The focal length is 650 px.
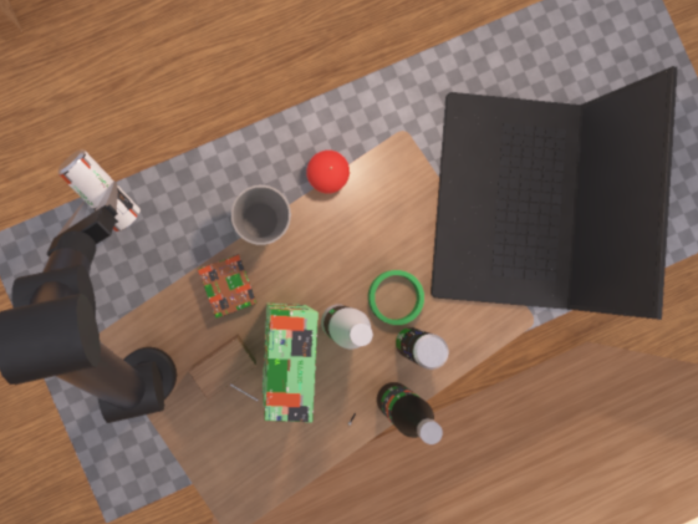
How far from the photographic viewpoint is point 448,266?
3.705 ft

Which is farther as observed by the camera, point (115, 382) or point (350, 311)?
point (350, 311)

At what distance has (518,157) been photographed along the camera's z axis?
45.32 inches

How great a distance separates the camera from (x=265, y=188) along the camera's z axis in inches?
39.14

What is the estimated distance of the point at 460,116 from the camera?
113.7 centimetres

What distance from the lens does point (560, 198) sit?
1160 millimetres

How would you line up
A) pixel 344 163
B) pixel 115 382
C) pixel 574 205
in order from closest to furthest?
pixel 115 382, pixel 344 163, pixel 574 205

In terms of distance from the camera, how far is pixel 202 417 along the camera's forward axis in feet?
3.526

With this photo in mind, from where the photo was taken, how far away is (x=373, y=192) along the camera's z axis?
1.125 m

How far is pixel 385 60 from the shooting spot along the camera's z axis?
204.3 cm

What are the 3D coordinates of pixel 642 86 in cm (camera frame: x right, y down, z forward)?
(43.6, -26.3, 101.7)

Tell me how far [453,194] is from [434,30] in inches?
44.21

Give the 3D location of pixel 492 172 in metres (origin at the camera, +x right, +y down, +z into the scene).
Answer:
(0.243, -0.154, 1.144)

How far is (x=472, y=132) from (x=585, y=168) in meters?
0.197

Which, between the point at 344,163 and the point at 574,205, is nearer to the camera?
the point at 344,163

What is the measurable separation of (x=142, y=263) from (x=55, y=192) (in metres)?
1.006

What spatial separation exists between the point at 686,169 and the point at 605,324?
101.1 cm
